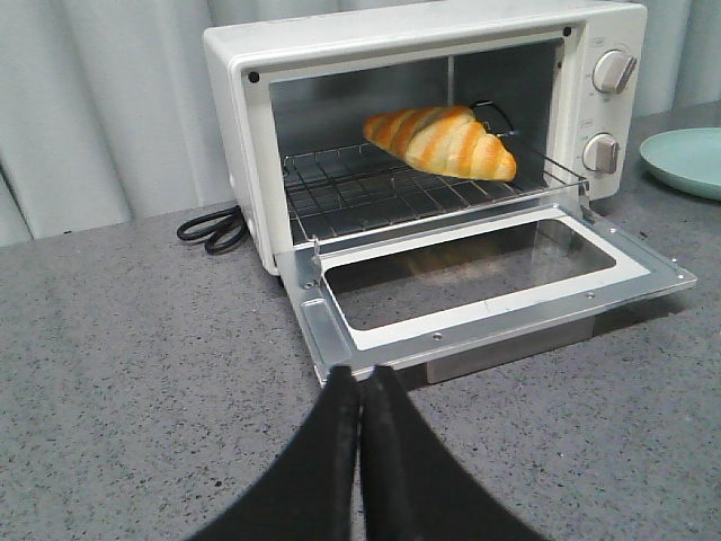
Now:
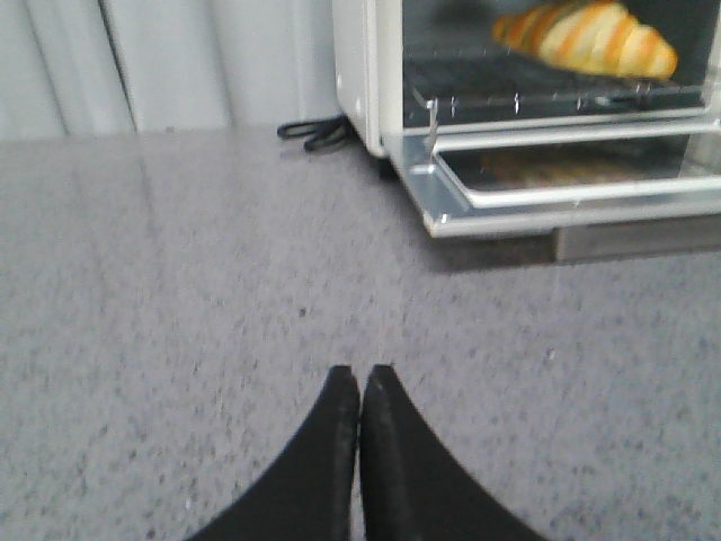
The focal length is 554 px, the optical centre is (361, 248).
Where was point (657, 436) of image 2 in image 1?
out of view
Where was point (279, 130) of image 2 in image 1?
[180, 229]
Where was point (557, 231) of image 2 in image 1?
[425, 364]
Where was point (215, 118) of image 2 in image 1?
[113, 215]
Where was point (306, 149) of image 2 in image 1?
[208, 251]
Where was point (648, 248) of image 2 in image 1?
[500, 358]
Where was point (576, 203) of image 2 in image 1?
[438, 334]
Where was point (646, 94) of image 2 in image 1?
[495, 182]
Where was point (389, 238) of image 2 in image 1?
[289, 371]
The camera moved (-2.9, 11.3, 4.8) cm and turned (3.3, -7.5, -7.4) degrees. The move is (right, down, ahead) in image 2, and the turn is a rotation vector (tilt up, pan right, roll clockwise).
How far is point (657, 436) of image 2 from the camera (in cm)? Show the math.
In image 1: out of view, so can't triangulate
Depth by eye ~ 19.8 cm
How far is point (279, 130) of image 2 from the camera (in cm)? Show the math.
In image 1: (180, 229)
Lens distortion: small
With the camera's turn undone = (180, 229) rotated by (-3.3, 7.5, 7.4) degrees = (259, 243)
Parallax in y = 243 - 130 = 113 px
Pixels from centre = 243 - 248 = -5 px
Depth = (focal length * move down - pixels from centre * move ahead) / parallax = (554 * 11.3 - (-5) * 4.8) / 113 = (6260.2 - (-24)) / 113 = 6284.2 / 113 = 55.6 cm
